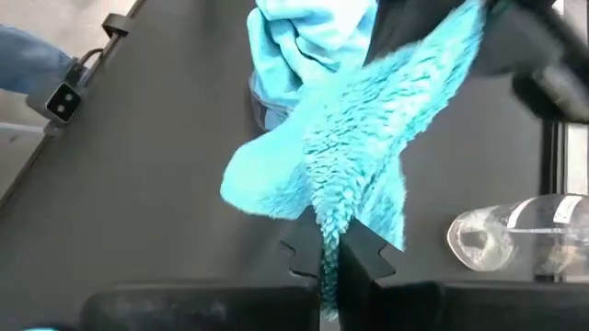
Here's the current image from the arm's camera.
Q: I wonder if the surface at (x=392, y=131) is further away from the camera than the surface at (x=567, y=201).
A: no
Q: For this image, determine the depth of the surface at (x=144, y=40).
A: 44.0 cm
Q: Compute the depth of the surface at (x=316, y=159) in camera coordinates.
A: 10.2 cm
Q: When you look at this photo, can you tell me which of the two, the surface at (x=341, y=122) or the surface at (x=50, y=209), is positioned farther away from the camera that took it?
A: the surface at (x=50, y=209)
